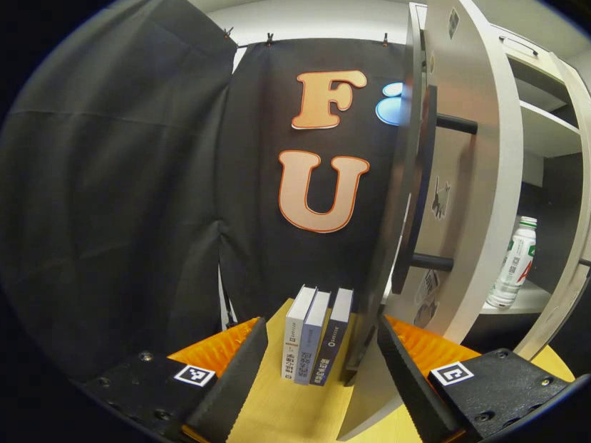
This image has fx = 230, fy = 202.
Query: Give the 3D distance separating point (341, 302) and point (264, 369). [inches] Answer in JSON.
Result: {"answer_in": 11.4}
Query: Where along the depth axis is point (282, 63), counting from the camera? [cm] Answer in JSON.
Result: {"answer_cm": 79.5}
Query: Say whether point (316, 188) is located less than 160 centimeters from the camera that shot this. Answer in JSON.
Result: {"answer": true}
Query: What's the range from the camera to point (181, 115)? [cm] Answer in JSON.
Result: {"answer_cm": 61.1}
